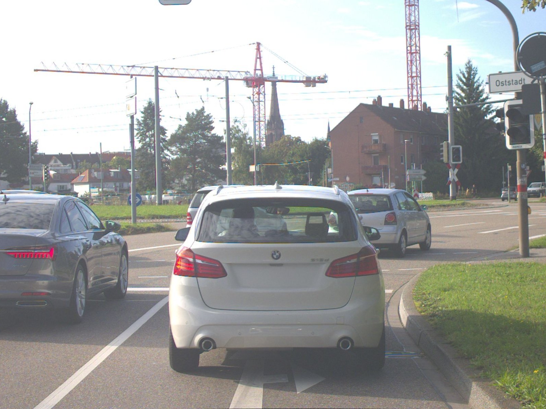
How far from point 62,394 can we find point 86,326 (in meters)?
4.33

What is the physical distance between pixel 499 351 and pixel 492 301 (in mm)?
4039

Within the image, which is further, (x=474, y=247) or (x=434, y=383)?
(x=474, y=247)

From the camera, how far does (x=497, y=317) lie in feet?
39.1

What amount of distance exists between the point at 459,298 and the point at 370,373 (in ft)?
15.9

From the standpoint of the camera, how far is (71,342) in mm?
11776

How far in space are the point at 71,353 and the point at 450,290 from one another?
558 cm

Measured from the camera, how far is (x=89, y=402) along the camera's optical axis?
27.9ft

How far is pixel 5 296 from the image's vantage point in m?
12.0

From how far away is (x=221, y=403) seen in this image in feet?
27.6

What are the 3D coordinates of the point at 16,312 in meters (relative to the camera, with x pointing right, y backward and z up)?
(-2.62, -11.99, -1.10)

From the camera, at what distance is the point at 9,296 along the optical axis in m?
12.0

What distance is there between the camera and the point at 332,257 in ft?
29.3

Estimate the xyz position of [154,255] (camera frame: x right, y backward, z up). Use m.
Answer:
(-2.61, -25.79, -1.12)

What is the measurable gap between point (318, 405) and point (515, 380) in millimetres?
1388

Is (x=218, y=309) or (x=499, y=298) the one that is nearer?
(x=218, y=309)

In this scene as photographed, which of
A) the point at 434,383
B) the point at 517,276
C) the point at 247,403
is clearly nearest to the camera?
the point at 247,403

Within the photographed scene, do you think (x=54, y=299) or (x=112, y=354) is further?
(x=54, y=299)

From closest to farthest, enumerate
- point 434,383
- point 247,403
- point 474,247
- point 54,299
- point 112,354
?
point 247,403 < point 434,383 < point 112,354 < point 54,299 < point 474,247

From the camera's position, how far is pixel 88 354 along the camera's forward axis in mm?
10782

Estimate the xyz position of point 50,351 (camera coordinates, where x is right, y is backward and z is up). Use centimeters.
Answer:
(-212, -1120, -140)

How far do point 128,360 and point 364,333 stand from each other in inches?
105

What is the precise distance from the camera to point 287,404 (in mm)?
8372
